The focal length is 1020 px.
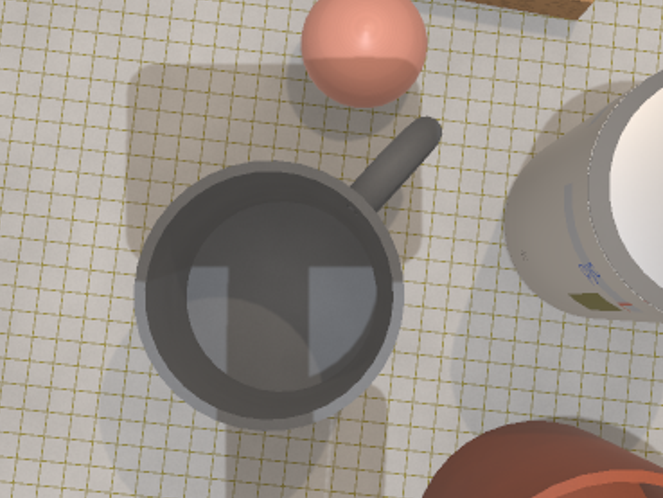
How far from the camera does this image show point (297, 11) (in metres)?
0.367

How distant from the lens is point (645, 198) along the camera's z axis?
242 millimetres

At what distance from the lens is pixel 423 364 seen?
0.361 meters

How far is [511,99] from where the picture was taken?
36.6 centimetres

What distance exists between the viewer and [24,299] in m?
0.361

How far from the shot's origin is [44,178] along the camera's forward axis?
0.363 meters

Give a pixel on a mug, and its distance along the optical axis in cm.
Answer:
[277,286], 35.8 cm

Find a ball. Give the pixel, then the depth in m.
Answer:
(363, 44), 0.324 m

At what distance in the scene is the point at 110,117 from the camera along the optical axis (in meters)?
0.364
